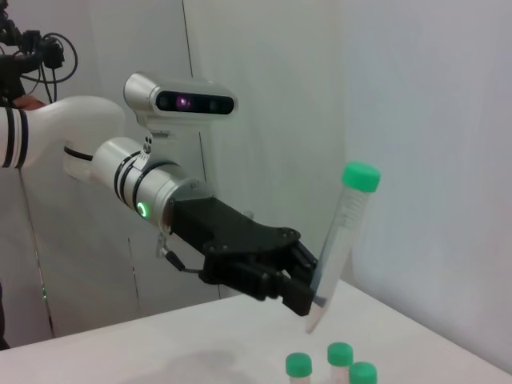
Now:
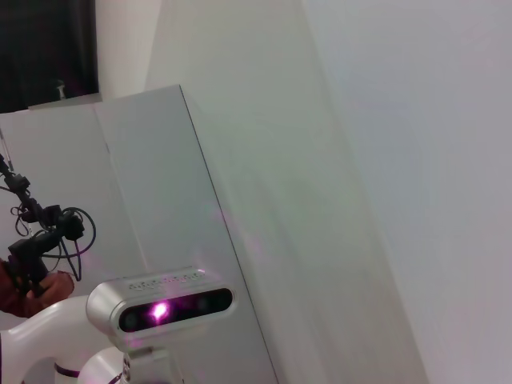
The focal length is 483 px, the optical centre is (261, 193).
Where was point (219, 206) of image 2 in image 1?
[191, 76]
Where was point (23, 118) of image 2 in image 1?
out of view
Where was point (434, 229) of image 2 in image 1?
[385, 129]
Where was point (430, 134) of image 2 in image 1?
[405, 42]
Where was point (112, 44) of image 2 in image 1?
out of view
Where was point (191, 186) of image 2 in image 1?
[167, 48]
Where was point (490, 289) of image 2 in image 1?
[415, 185]
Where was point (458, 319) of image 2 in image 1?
[382, 208]
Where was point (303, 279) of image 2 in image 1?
[258, 158]
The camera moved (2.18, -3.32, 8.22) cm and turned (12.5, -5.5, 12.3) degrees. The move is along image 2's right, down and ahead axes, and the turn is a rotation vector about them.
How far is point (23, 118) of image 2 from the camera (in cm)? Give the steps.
Same point in image 1: out of view, so can't triangulate
Estimated depth ≈ 147.4 cm
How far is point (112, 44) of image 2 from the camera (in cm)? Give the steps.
Same point in image 1: out of view, so can't triangulate
Estimated depth ≈ 255.5 cm
